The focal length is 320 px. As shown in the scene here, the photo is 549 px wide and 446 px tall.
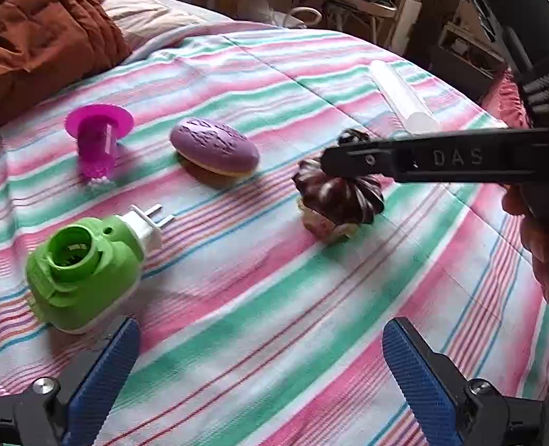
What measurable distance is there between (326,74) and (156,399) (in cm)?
41.3

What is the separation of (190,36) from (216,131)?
11.32 inches

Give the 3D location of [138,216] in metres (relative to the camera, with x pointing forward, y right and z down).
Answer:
(0.162, -0.073, -0.004)

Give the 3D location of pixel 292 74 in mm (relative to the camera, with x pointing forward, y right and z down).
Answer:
(379, 24, -188)

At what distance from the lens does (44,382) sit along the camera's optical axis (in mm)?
63

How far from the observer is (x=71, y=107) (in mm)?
264

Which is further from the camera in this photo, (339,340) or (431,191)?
(431,191)

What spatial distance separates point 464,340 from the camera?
176 mm

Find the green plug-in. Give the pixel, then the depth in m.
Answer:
[84, 273], 0.124 m

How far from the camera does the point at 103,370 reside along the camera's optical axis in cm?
7.9

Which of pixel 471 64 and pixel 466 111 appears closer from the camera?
pixel 466 111

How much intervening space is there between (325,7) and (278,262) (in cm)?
166.8

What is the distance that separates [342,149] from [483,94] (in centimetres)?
248.8

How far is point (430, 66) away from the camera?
2.09 meters

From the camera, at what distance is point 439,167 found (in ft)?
0.35

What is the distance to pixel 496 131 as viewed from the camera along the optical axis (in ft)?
0.29

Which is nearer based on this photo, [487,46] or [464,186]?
[464,186]

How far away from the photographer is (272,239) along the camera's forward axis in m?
0.21
